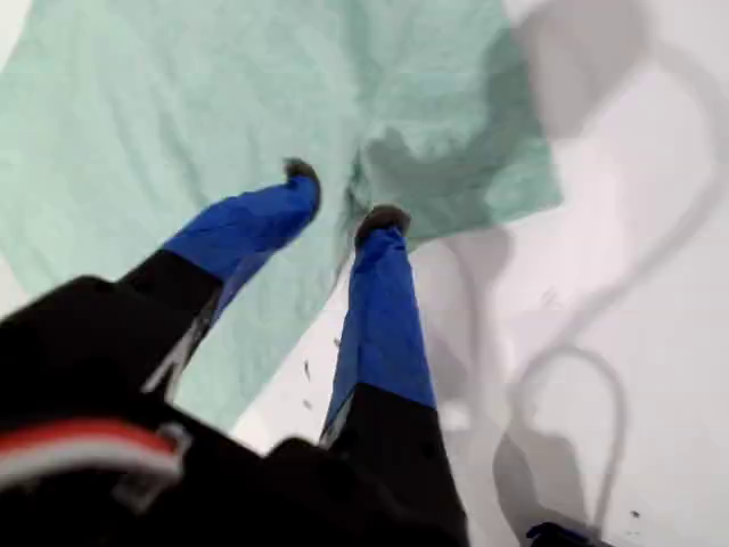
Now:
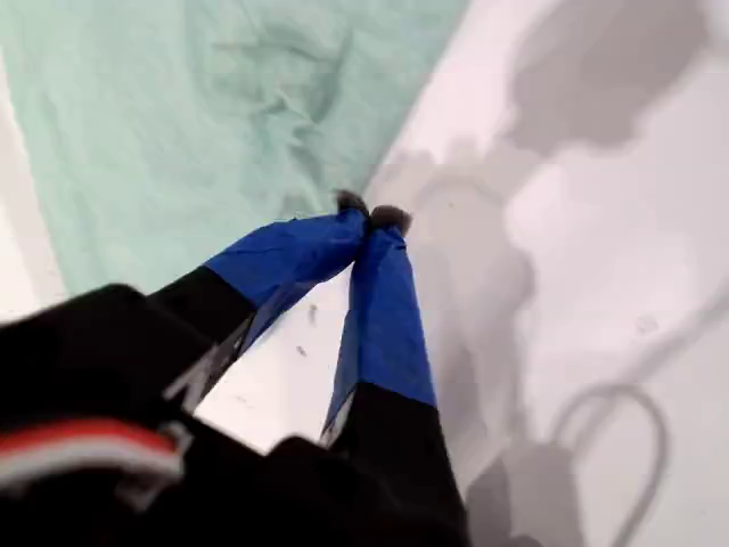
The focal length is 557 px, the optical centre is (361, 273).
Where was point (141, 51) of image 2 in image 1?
[133, 204]
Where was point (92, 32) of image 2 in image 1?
[92, 201]
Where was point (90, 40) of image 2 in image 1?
[92, 207]
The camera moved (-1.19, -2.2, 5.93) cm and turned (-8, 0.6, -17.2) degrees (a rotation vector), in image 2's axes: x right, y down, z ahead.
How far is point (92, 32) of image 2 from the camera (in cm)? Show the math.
In image 1: (92, 201)
Lens distortion: small
Corrected for the turn = (92, 201) rotated by (8, -0.6, 17.2) degrees = (121, 39)
Parallax in x = 121 - 92 = 29 px
Pixels from centre = 121 - 361 = -240 px
Depth = (focal length * move right - pixels from centre * move ahead) / parallax = (557 * (-1.19) - (-240) * 5.93) / 29 = (-662.83 - (-1423.2)) / 29 = 760.37 / 29 = 26.2 cm
